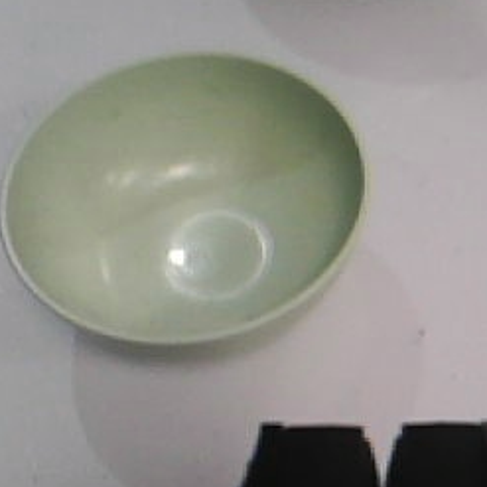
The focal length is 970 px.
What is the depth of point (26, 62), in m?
0.47
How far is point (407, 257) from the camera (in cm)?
41.0
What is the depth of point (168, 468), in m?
0.36
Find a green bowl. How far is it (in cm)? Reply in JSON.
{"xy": [180, 204], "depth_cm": 42.5}
